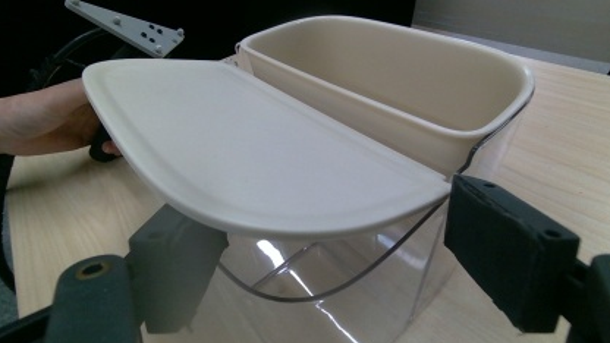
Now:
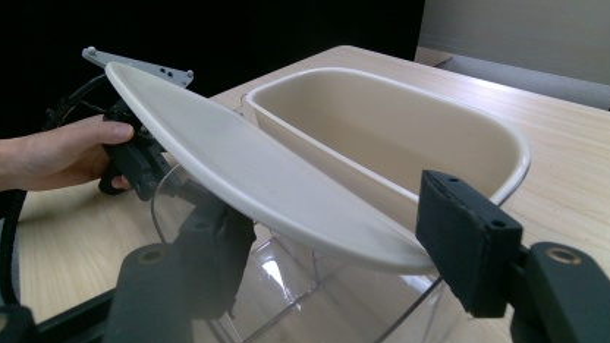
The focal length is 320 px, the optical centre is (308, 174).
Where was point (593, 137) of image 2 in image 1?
[587, 98]
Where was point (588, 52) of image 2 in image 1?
[582, 27]
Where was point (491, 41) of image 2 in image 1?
[486, 18]
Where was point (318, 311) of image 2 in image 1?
[317, 264]
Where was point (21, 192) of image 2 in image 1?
[8, 158]
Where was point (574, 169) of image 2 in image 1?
[568, 128]
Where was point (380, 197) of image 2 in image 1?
[382, 127]
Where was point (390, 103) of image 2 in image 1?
[389, 49]
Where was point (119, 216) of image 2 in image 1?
[111, 181]
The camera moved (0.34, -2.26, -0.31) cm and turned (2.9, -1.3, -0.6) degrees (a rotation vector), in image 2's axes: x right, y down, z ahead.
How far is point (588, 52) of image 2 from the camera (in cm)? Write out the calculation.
In image 1: (582, 27)
Lens distortion: small
Corrected for the turn = (582, 27) rotated by (-2.9, 1.3, 0.6) degrees = (590, 46)
Parallax in y = 46 − 52 = -6 px, too small to triangulate
Depth ≈ 133.3 cm
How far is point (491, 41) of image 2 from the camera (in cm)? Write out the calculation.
In image 1: (486, 18)
Lens distortion: small
Corrected for the turn = (486, 18) rotated by (-2.9, 1.3, 0.6) degrees = (493, 38)
Parallax in y = 38 − 41 = -3 px, too small to triangulate
Depth ≈ 160.5 cm
